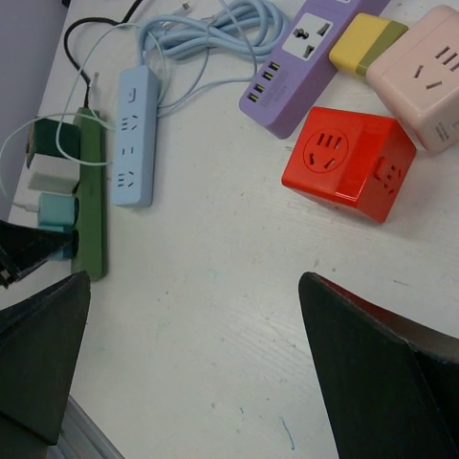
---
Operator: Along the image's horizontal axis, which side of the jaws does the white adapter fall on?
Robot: right
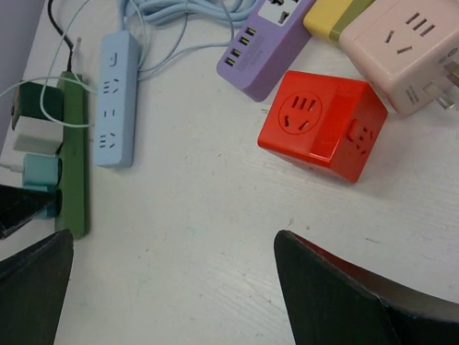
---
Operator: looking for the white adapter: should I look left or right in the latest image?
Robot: right
